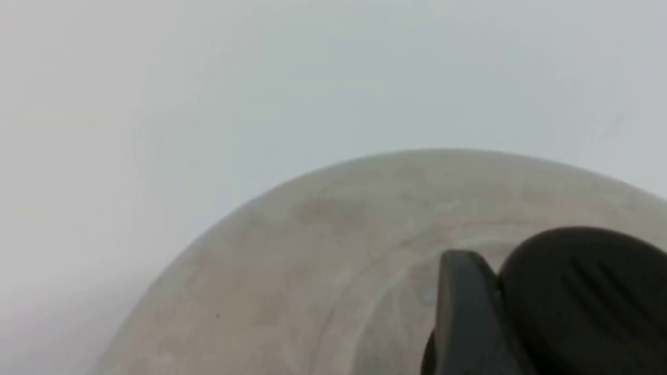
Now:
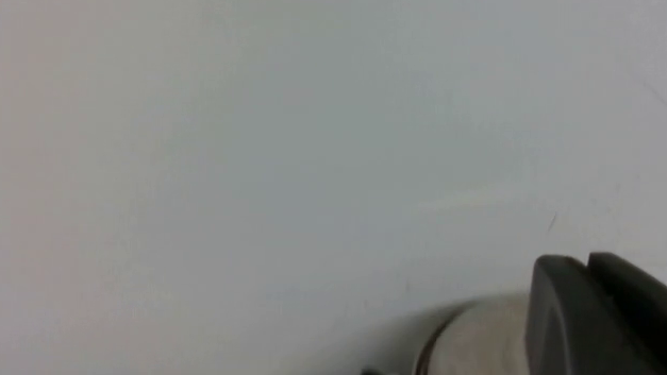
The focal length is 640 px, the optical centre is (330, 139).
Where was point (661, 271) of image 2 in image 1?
out of view
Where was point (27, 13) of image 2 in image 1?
out of view
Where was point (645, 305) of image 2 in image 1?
on the gripper
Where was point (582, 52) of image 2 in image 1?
out of view
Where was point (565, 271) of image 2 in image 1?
on the gripper
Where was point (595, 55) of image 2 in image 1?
out of view
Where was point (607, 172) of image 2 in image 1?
out of view
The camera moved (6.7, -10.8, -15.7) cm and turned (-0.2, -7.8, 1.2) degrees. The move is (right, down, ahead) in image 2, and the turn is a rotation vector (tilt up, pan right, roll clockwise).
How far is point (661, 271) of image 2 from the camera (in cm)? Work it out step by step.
In image 1: out of view, so can't triangulate
Estimated depth: about 65.0 cm
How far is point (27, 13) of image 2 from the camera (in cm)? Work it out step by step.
In image 1: out of view, so can't triangulate
Estimated depth: about 43.4 cm
